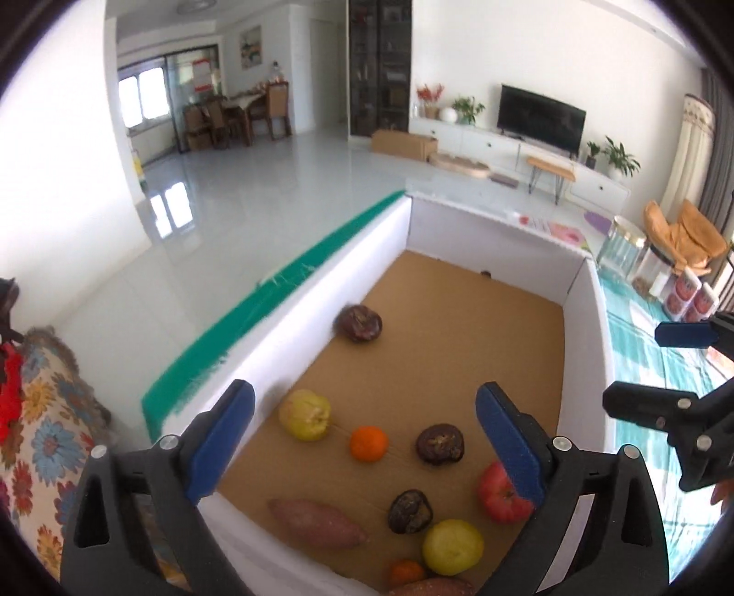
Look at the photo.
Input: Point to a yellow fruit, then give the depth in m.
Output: (304, 415), 0.234 metres
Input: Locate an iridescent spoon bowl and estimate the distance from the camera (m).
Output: No iridescent spoon bowl in view, so I can't say.
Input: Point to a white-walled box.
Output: (275, 330)
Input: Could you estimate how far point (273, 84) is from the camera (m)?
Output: It's roughly 2.936 metres from the lens.
